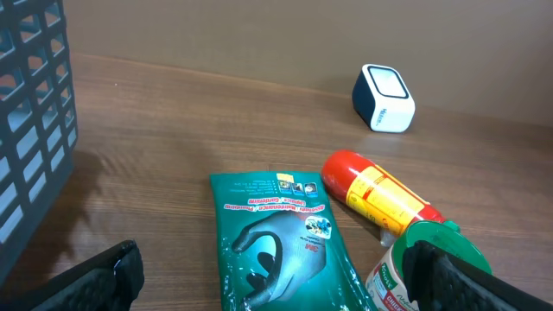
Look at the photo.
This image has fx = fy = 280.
Between the spot at <491, 114> and the spot at <80, 277>, the one closer to the camera is the spot at <80, 277>.
Between the spot at <65, 47> and the spot at <235, 65>, the one lying at greater depth is the spot at <235, 65>.
The scene depth at the spot at <480, 210> is 40.7 cm.
In camera coordinates, the spot at <248, 29> has a depth of 54.4 cm.
Between the spot at <65, 47> and the spot at <273, 65>, the distance is 40.5 cm.
The spot at <273, 65> is at a depth of 59.1 cm.
Measured point to point, the spot at <491, 114> and the spot at <80, 277> are 90.0 cm apart.
Measured in 3D, the distance from the spot at <235, 65> to the spot at <480, 210> is 50.3 cm.
